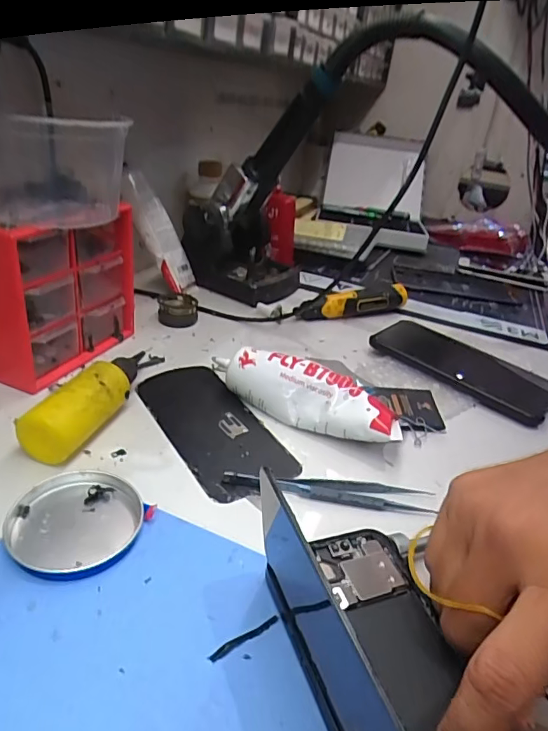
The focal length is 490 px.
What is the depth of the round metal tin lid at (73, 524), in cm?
25.6
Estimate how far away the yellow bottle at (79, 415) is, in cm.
34.6
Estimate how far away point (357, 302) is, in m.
0.545
